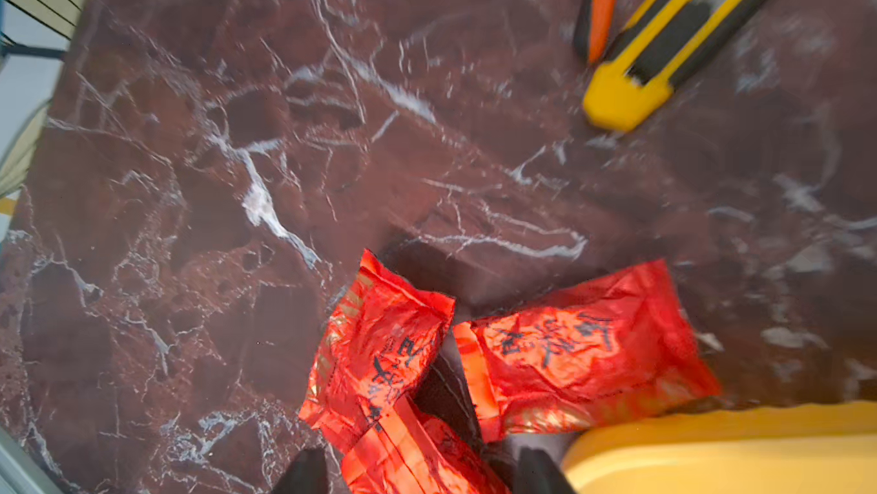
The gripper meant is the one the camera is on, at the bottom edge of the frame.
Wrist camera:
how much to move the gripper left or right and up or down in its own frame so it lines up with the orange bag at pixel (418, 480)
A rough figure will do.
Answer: left 1 millimeter / down 100 millimeters
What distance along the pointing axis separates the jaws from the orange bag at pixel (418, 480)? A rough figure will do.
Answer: 67 millimeters
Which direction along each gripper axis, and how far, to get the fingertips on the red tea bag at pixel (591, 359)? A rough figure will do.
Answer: right 71 millimeters / down 41 millimeters / forward 77 millimeters
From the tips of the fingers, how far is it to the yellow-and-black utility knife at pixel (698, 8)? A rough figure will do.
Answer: 199 millimeters
